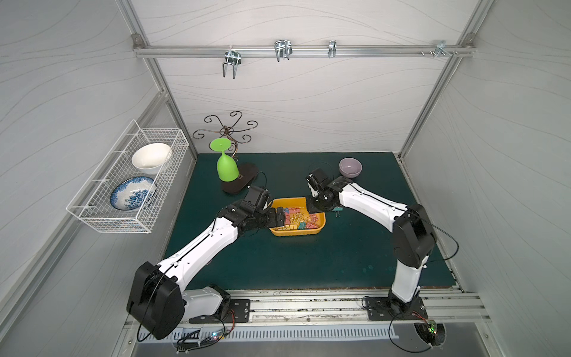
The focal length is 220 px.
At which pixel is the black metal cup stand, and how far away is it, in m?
(247, 172), 1.139 m
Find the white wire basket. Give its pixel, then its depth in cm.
(132, 185), 65.5 cm
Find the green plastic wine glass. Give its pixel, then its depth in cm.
(228, 170), 87.0 cm
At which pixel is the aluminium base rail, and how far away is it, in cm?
(310, 309), 76.0 cm
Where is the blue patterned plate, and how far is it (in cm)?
(130, 193), 65.9 cm
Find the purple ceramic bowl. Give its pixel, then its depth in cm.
(350, 167), 114.9 cm
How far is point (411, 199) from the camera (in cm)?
107.6
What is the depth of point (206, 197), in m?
1.069
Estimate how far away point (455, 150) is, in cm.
88.9
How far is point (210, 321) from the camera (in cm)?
72.3
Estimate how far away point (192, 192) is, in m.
1.075
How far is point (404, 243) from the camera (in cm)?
48.7
